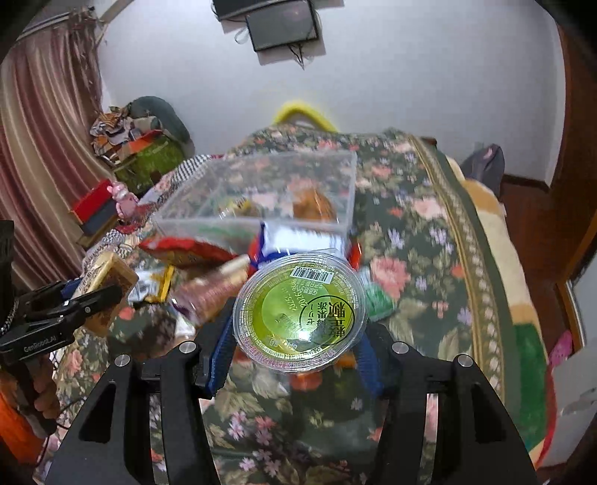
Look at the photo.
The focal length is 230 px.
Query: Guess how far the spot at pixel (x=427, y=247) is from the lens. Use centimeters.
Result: Approximately 24.8 centimeters.
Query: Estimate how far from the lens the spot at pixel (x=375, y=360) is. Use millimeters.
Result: Approximately 70 millimeters.
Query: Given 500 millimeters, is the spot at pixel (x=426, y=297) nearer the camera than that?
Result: Yes.
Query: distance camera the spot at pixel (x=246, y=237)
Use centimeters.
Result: Approximately 24.6 centimeters.
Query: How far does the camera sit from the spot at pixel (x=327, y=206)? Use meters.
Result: Approximately 0.269 meters.
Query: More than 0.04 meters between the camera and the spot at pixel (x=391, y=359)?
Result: Yes.
